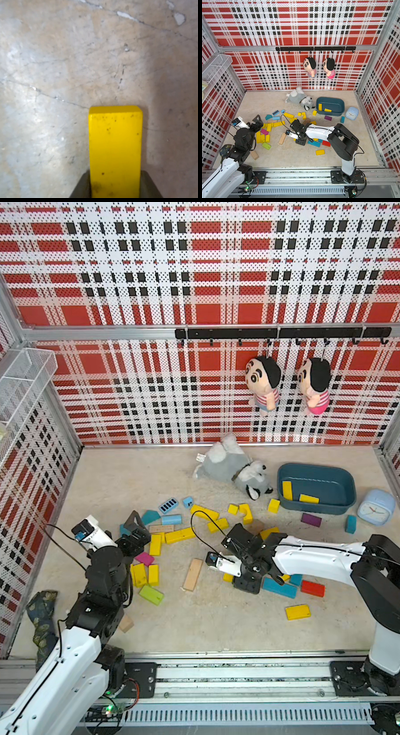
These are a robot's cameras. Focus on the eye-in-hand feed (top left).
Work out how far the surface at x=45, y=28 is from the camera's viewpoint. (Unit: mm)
81 mm
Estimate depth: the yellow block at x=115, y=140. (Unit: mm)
78 mm
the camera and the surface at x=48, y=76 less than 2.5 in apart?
nope
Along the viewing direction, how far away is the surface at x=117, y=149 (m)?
0.08 m
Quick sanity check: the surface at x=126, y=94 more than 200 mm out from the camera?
nope
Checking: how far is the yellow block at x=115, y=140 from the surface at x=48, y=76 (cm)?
5 cm
